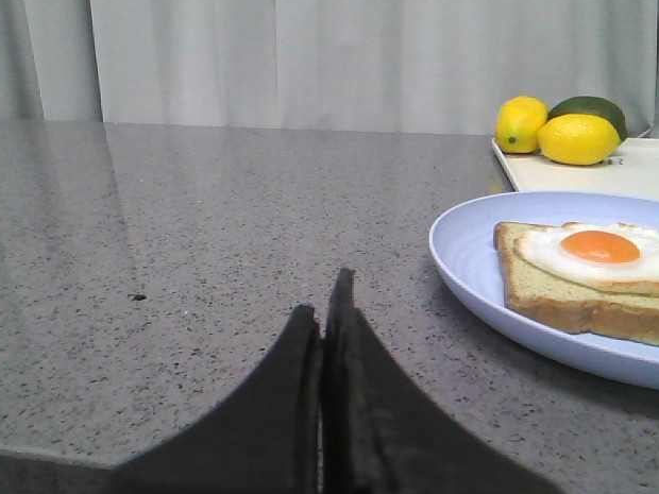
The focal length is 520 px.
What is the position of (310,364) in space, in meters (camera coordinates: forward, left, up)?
(0.104, 0.004, -0.023)

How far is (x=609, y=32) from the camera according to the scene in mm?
676

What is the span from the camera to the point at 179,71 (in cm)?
78.2

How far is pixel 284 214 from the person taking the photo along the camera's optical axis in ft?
1.50

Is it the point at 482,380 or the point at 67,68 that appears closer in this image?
the point at 482,380

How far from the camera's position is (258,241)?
0.40 metres

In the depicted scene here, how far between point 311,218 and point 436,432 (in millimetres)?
382

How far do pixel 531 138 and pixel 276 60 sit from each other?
1.231 ft

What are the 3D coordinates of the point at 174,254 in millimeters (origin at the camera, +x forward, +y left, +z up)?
(383, 113, -5)

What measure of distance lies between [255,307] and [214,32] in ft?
1.87

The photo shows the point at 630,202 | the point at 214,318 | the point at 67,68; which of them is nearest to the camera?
the point at 214,318

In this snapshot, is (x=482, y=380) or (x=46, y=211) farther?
(x=46, y=211)

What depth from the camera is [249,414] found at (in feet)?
0.24

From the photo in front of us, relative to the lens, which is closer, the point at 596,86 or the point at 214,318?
the point at 214,318

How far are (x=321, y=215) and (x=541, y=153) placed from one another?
322mm

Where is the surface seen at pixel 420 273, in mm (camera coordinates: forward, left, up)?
(353, -61, -18)

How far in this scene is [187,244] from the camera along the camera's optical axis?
0.40 meters

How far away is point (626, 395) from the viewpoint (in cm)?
24.1

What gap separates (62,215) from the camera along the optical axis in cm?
45.8

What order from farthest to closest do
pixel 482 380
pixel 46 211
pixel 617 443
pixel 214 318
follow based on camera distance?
pixel 46 211, pixel 214 318, pixel 482 380, pixel 617 443

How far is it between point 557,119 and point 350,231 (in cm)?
30.9

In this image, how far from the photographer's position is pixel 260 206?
0.48 m

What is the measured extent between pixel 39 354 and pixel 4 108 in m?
0.76
